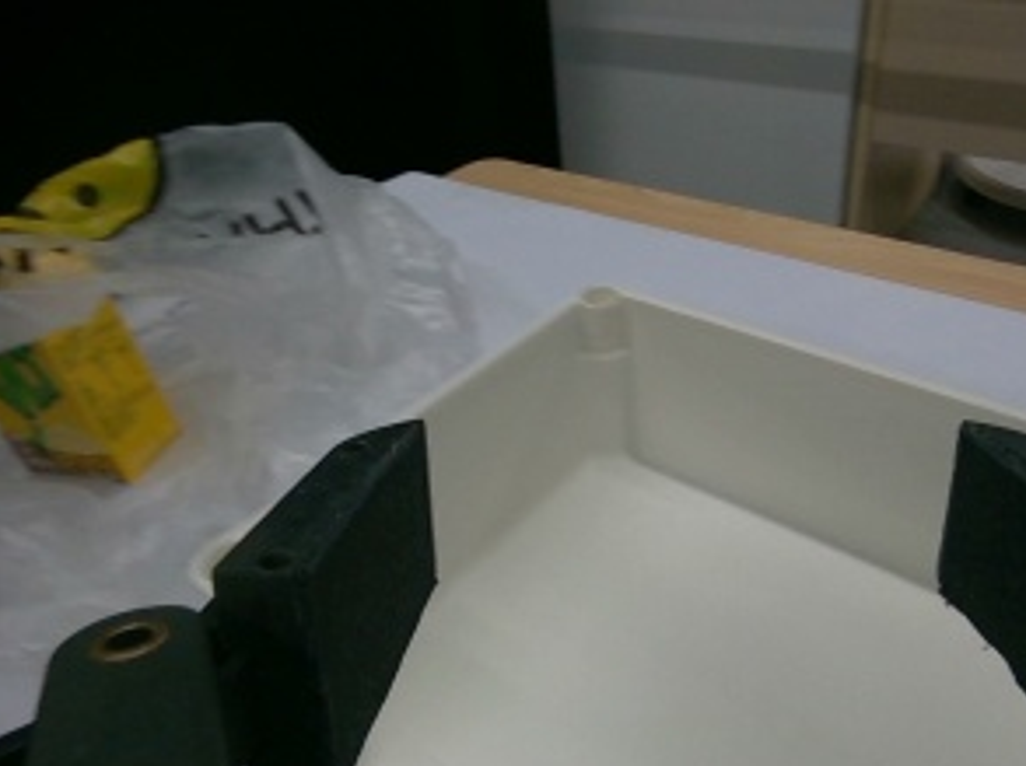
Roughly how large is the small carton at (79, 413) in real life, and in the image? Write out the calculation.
Actual size ≈ 7.6 cm
Endpoints: (40, 341), (117, 482)
Size in pixels = sqrt((117 - 40)^2 + (482 - 341)^2) = 161 px
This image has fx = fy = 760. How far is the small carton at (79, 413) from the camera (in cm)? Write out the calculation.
Distance from the camera = focal length * actual size / size in pixels = 760 * 7.6 / 161 = 35.9 cm
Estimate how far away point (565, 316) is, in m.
0.308
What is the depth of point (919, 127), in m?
1.401
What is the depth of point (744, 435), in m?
0.306
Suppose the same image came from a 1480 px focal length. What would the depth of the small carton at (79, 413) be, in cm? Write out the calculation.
Distance from the camera = focal length * actual size / size in pixels = 1480 * 7.6 / 161 = 69.9 cm
